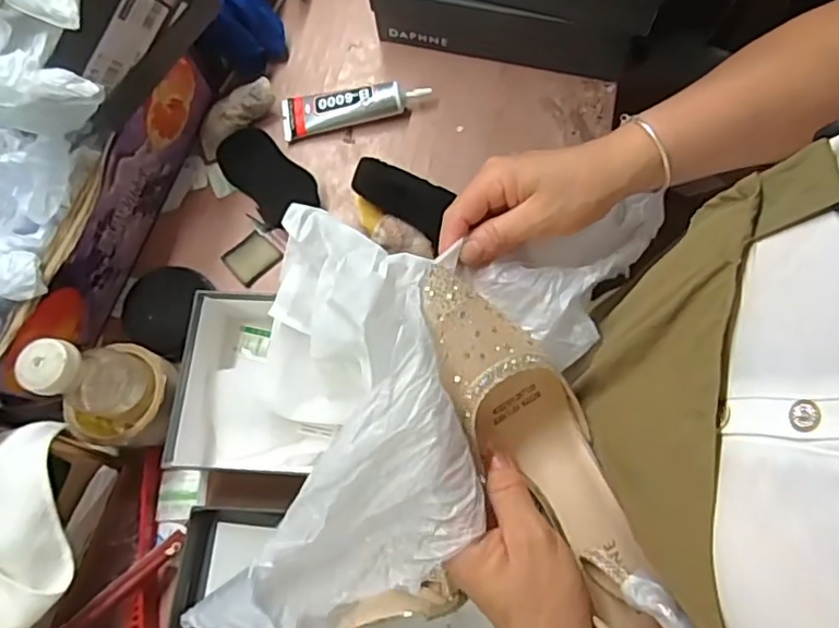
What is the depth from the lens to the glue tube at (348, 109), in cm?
74.9
